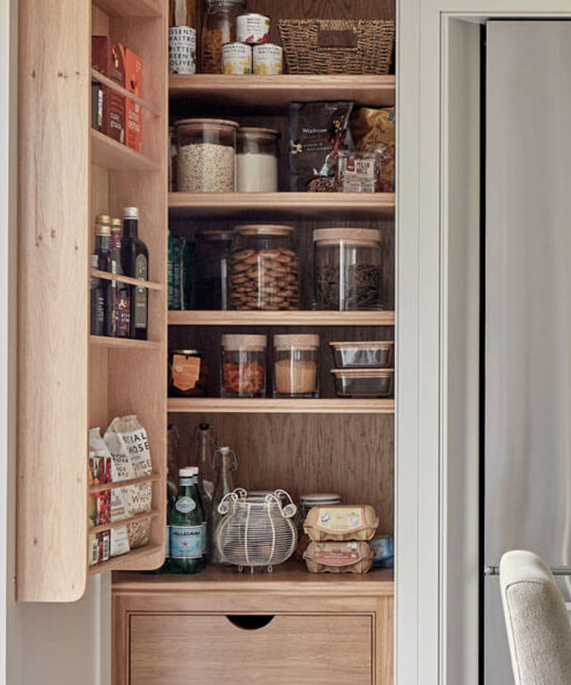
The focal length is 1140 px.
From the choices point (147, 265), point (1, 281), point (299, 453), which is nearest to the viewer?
point (1, 281)

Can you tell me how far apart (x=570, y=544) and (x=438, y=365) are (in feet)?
1.58

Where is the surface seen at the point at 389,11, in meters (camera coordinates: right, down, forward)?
(0.28, -0.90, 3.07)

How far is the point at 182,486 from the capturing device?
2.71 meters

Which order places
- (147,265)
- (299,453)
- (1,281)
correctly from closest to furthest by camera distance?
(1,281) < (147,265) < (299,453)

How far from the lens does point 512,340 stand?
2548 mm

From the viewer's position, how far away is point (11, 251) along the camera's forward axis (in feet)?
6.70

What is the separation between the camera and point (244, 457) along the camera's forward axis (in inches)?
121

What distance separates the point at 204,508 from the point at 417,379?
65 cm

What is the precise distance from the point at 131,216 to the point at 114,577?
2.83 feet

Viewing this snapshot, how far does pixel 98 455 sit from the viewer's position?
7.40ft

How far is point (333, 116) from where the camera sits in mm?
2750

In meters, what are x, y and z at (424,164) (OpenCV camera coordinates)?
(0.31, -0.40, 2.54)

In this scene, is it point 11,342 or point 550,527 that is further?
point 550,527

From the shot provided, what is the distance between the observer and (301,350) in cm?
273

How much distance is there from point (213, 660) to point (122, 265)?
0.94 metres

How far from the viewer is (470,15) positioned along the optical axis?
253 cm

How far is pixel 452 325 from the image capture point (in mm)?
2556

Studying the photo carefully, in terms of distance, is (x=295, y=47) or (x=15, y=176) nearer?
(x=15, y=176)

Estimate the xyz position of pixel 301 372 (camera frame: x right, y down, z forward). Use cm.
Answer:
(4, 7, 273)

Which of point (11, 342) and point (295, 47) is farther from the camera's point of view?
point (295, 47)

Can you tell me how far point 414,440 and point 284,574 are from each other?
0.46m

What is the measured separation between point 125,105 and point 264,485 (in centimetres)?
119
